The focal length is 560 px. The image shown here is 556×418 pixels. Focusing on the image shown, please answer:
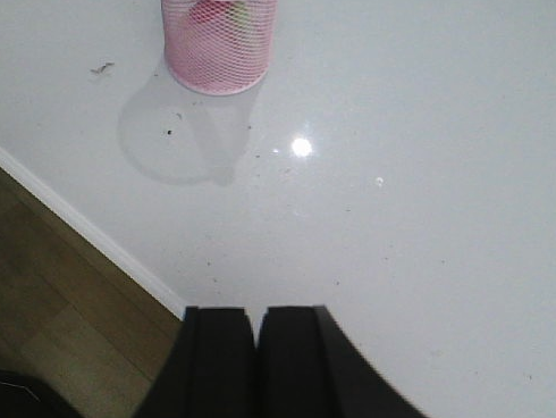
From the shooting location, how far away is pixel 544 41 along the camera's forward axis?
0.473 metres

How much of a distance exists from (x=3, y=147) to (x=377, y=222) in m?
0.256

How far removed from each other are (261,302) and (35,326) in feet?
2.807

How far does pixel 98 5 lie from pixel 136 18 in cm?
3.3

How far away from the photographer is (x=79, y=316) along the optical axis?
107.0 centimetres

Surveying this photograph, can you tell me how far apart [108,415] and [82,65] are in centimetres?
77.7

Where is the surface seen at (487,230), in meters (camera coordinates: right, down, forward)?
(0.140, 0.014, 0.387)

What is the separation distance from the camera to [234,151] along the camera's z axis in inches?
15.34

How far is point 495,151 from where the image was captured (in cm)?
41.7

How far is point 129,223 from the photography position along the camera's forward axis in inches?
14.00

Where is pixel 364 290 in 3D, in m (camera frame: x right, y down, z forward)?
(0.054, 0.051, 0.357)

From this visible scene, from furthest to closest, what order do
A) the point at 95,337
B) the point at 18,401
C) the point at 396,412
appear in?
1. the point at 95,337
2. the point at 18,401
3. the point at 396,412

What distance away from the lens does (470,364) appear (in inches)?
13.56

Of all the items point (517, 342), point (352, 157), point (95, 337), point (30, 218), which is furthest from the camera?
point (30, 218)

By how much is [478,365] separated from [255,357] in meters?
0.279

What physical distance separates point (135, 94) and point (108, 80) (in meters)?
0.024

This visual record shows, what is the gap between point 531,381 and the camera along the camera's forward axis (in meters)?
0.345

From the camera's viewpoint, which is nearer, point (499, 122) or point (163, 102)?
point (163, 102)

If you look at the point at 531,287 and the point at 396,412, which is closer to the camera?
the point at 396,412

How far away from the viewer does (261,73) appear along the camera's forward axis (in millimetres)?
415

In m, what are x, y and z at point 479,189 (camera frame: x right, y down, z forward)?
(0.140, -0.014, 0.401)

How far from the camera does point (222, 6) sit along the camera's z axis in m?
0.330

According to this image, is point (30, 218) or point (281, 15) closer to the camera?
point (281, 15)
